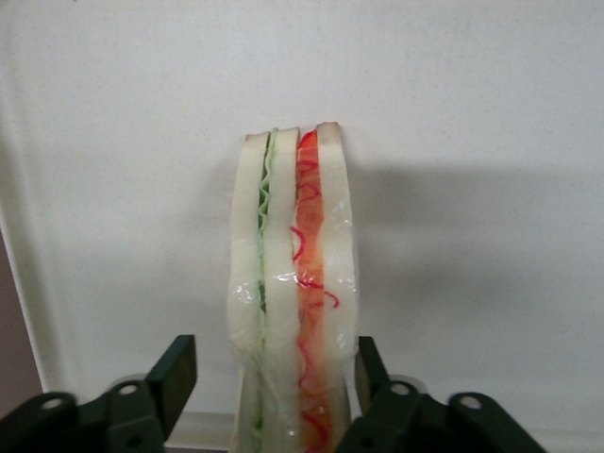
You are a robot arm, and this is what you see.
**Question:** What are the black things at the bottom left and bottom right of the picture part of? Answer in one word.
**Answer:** Gripper

**Question:** Point [429, 153] is less than 4 inches from camera, true?
**Answer:** no

**Question:** From this vantage point, how far off is point [476, 212]?
**Answer:** It's 7.4 inches away.

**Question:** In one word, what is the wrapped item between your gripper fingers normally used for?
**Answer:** Eating

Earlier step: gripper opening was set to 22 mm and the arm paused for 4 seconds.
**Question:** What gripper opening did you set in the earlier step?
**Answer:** The gripper opening was set to 22 mm.

**Question:** depth check: the sandwich at [294, 293] vs point [354, 64], which is farther
**Answer:** The farther one is point [354, 64].

**Question:** Camera-to-point [143, 140] range?
**Answer:** The camera is 7.2 inches from point [143, 140].

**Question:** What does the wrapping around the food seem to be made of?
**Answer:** It seems to be made of clear plastic film.

